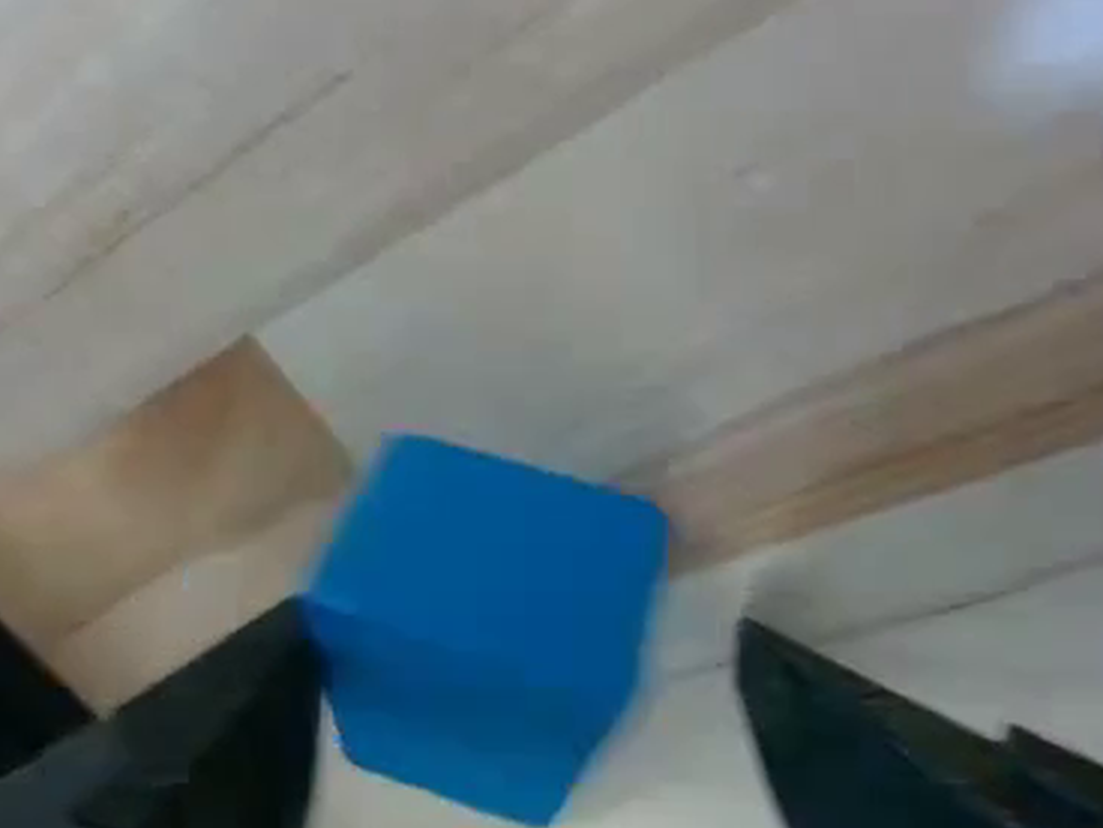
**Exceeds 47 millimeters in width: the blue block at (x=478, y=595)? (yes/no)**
no

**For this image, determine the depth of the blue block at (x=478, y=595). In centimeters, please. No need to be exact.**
9 centimeters

